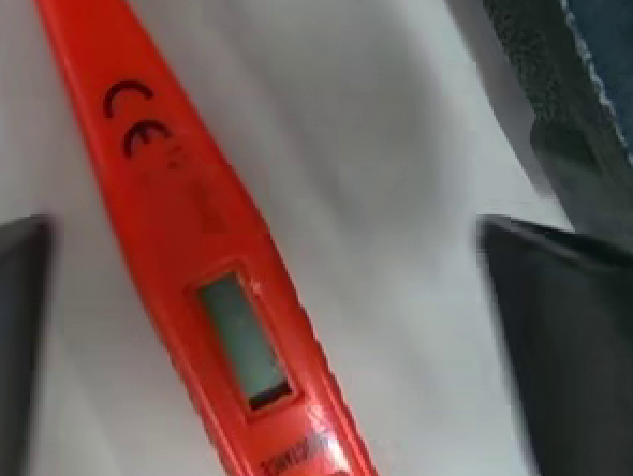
The camera is separated from the surface at (367,320) by 12 cm.
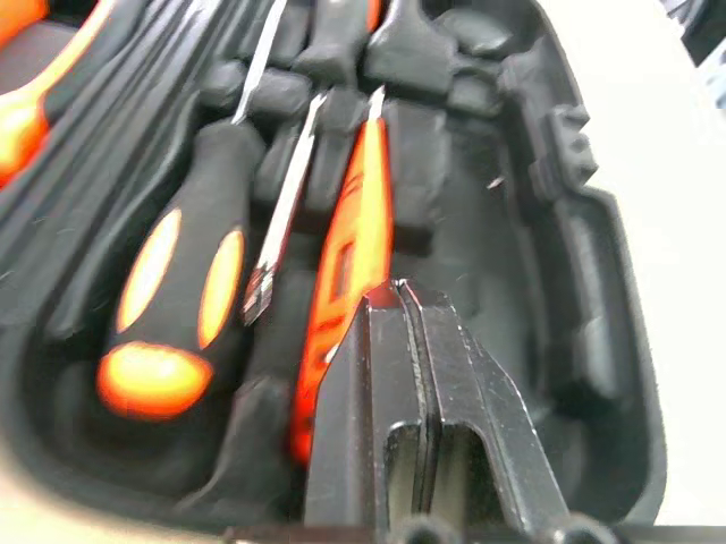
The camera is separated from the surface at (235,281) by 11 cm.
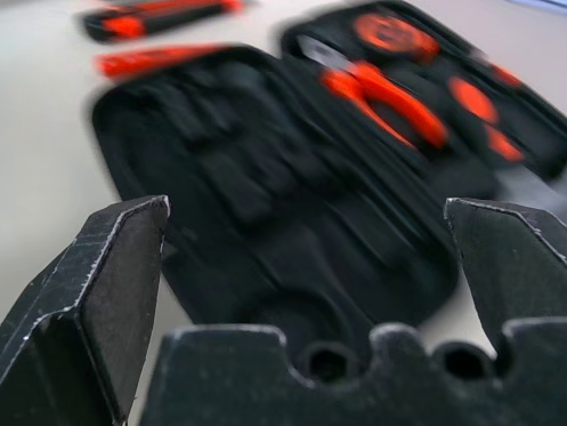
The camera is separated from the surface at (262,271) by 25 cm.
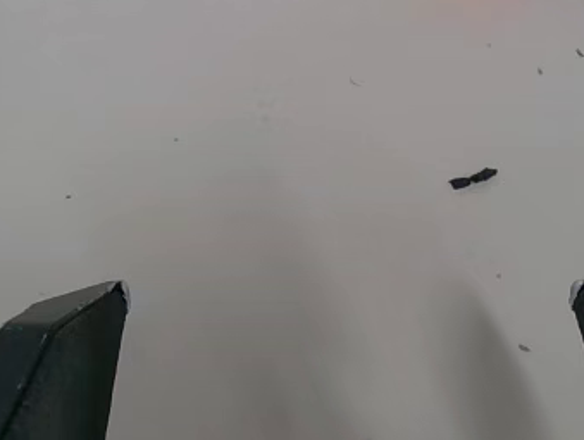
The camera is separated from the surface at (52,309) by 9 cm.
